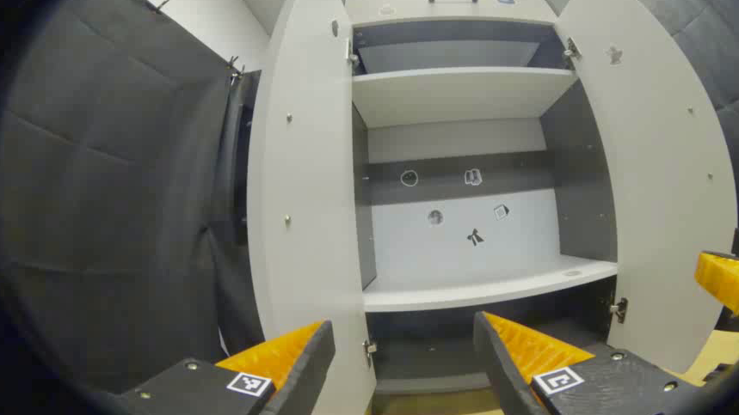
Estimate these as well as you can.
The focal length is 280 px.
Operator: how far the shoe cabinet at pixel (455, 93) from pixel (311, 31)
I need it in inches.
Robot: Roughly 17.0 in.
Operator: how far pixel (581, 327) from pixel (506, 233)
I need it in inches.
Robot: Roughly 14.5 in.
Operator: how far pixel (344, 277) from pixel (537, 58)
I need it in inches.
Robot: Roughly 35.0 in.
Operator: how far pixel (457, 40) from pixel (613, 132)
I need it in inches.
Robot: Roughly 21.6 in.
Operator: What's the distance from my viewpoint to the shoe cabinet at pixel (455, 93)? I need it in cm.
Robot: Roughly 60.5 cm.
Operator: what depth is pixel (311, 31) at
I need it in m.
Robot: Roughly 0.296 m.
